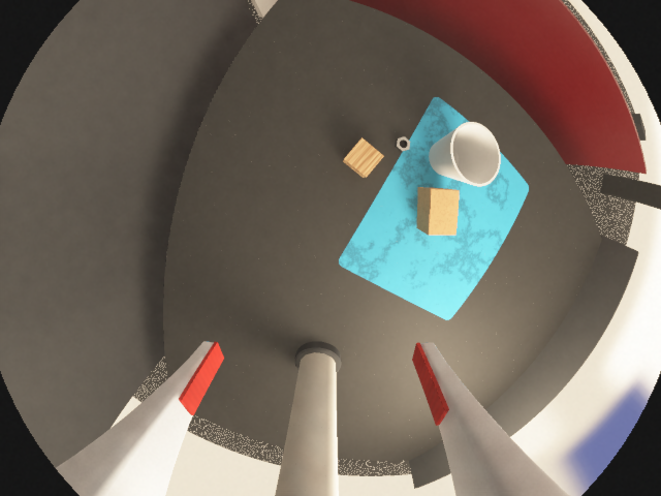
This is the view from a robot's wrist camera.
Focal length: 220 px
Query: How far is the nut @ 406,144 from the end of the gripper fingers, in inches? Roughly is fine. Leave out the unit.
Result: 12
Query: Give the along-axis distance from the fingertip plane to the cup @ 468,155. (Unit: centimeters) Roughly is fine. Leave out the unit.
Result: 23
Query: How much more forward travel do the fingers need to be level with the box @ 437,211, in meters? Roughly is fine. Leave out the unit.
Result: 0.21
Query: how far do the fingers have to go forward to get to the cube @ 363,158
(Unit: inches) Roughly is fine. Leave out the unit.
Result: 9
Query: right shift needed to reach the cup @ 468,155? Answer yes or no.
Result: Yes.
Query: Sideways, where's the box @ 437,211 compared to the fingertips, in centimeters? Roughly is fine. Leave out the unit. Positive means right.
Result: 14
